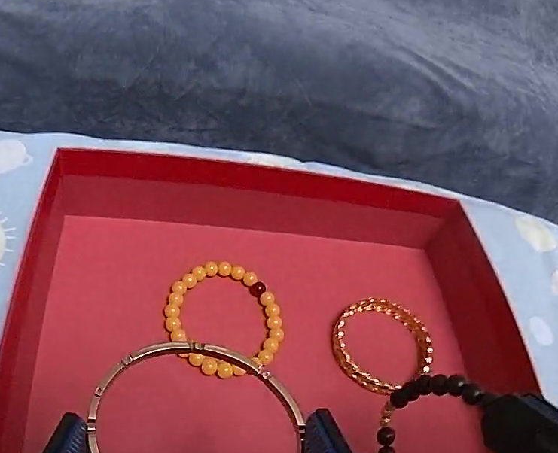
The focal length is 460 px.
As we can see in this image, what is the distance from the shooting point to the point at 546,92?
33.79 inches

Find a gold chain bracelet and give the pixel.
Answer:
(422, 332)

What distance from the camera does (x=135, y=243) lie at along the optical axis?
24.5 centimetres

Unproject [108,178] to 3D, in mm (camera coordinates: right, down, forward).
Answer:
(-89, -27, 234)

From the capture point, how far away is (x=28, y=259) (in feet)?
0.566

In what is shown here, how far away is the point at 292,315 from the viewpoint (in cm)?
24.2

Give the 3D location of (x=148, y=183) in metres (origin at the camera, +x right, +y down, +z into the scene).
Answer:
(-0.069, -0.024, 0.241)

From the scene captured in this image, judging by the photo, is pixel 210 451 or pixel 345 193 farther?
pixel 345 193

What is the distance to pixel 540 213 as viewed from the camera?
3.044ft

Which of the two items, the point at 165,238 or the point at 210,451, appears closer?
the point at 210,451

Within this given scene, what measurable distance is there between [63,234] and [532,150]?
88.2 centimetres

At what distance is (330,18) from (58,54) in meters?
0.440

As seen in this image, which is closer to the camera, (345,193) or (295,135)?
(345,193)

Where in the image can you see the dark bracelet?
(396, 401)

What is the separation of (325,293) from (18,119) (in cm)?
62.4

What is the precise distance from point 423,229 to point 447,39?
73.8 cm

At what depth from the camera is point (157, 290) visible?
8.99 inches

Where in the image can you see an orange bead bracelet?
(174, 306)

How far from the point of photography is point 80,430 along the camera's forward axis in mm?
102

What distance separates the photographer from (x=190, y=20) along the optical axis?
64.8cm

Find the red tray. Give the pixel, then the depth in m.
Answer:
[456,231], 0.279 m
